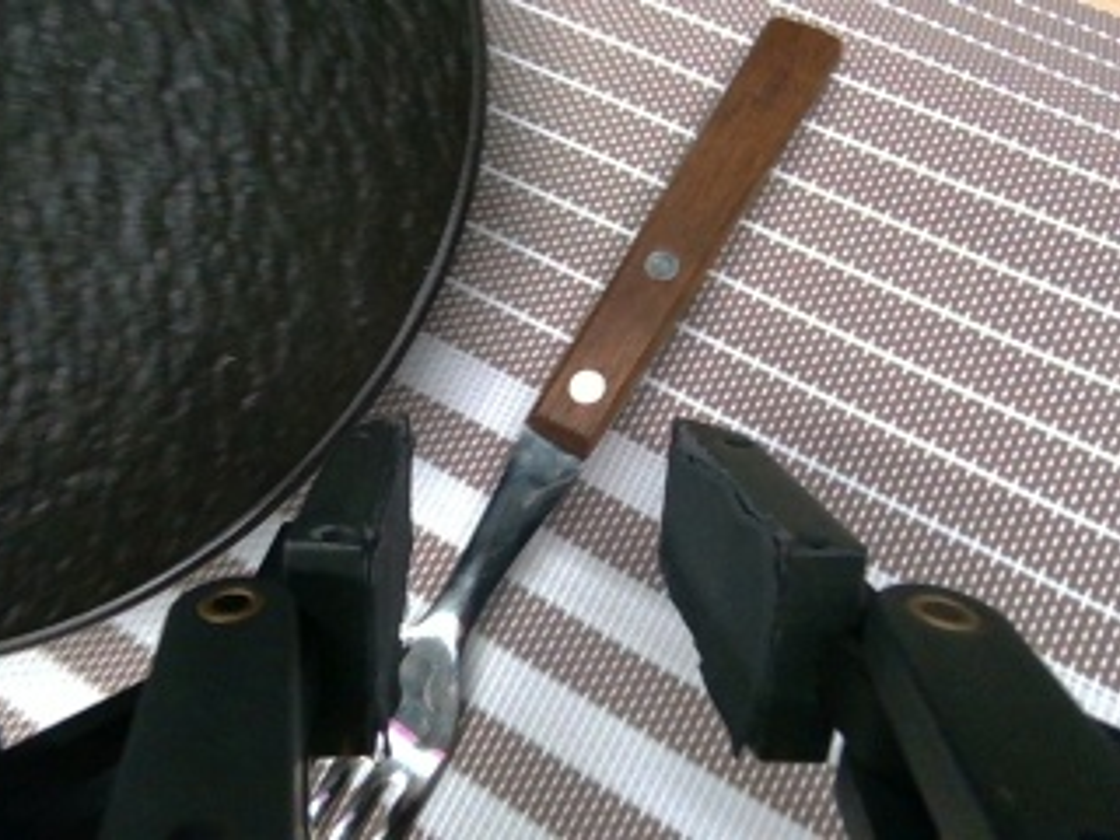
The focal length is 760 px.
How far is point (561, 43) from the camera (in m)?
0.166
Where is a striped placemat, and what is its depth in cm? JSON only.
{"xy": [943, 334], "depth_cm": 14.4}
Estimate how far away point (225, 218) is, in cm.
15.3
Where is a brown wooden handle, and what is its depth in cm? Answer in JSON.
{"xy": [778, 85], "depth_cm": 14.9}
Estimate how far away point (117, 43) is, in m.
0.167
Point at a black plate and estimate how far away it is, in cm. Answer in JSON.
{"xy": [96, 211], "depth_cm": 15.8}
